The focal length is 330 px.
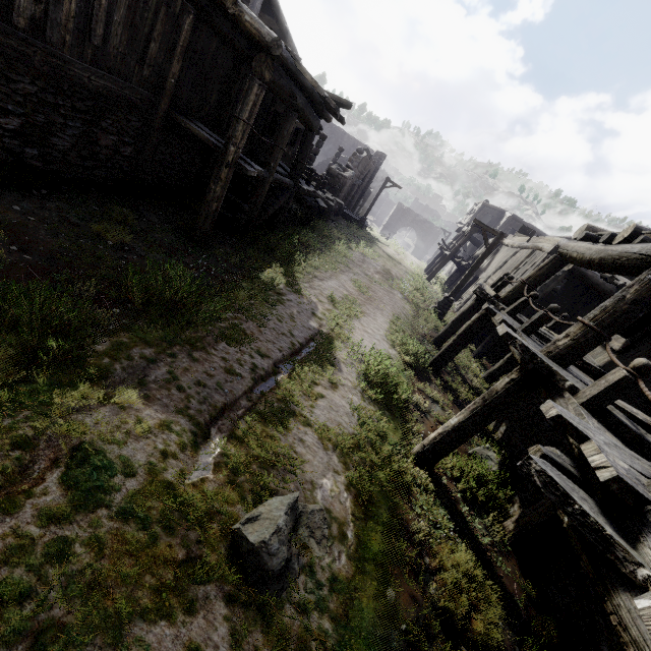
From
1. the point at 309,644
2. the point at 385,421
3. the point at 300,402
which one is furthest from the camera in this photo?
the point at 385,421

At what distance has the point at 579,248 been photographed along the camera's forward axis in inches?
287

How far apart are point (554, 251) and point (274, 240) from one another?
12.2m

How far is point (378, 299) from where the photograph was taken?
13.0 metres

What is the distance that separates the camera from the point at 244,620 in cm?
276

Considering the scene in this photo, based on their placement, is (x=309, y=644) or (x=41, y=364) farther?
(x=41, y=364)

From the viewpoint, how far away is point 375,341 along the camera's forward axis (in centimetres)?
920

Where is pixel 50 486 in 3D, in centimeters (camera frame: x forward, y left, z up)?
(279, 236, -138)

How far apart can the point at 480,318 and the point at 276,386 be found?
6763 mm

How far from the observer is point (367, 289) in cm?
1324

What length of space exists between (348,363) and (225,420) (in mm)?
3579

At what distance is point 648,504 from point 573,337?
9.65 ft

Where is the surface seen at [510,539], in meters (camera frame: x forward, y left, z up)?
(5.69, -3.23, -3.74)

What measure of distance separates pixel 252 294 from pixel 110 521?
5209mm

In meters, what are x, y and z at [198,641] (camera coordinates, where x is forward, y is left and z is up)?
(2.52, 0.98, -2.44)

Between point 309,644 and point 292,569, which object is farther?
point 292,569

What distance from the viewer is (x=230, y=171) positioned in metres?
8.20

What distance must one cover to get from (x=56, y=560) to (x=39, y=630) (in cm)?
41

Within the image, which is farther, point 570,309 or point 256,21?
point 570,309

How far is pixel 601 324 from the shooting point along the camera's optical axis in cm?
459

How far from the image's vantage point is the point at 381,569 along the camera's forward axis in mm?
3902

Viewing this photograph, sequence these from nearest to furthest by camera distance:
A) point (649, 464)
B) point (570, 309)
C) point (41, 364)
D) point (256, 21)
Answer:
point (649, 464)
point (41, 364)
point (256, 21)
point (570, 309)

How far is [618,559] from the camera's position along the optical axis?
2.19 metres
